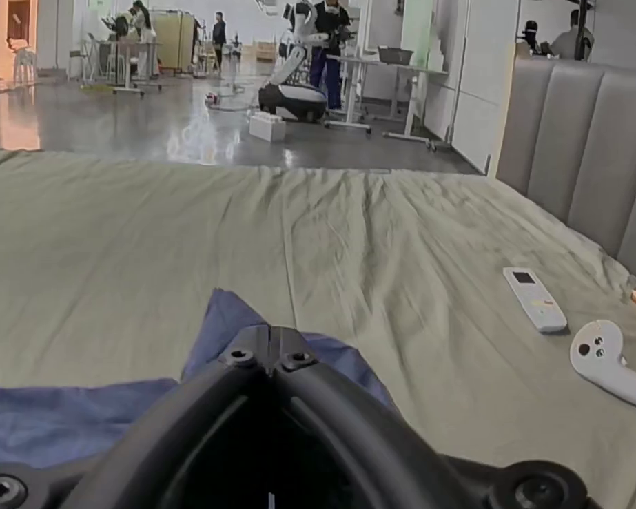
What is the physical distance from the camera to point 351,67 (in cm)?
394.8

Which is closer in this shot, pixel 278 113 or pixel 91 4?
pixel 278 113

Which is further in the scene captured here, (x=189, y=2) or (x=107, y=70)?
(x=189, y=2)

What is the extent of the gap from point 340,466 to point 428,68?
3823 millimetres

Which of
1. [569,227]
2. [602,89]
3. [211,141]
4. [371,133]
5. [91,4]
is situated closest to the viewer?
[602,89]

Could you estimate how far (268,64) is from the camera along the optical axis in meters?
6.145

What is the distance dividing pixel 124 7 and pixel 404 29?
5.371 m

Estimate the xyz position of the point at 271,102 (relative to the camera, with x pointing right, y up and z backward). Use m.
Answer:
(-0.460, 1.511, -3.689)

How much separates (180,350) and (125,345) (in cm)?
5.7

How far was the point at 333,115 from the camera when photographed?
4138 millimetres

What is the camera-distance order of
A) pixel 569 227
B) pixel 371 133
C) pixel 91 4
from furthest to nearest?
pixel 91 4 > pixel 371 133 > pixel 569 227

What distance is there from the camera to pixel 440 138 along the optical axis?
359.8 cm

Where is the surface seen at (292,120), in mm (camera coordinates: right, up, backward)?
(-250, 1361, -3808)

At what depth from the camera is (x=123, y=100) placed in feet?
13.759

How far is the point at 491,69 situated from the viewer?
2451mm

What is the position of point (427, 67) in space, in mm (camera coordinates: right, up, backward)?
(1079, 1707, -3309)

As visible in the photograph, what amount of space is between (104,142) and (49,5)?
15.957 feet

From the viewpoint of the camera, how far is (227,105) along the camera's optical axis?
173.27 inches

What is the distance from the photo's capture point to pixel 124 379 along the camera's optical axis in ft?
1.070

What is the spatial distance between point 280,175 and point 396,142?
116.50 inches

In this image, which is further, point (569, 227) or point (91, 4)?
point (91, 4)

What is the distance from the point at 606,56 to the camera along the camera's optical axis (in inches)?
225.22

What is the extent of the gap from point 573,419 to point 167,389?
39.5 cm
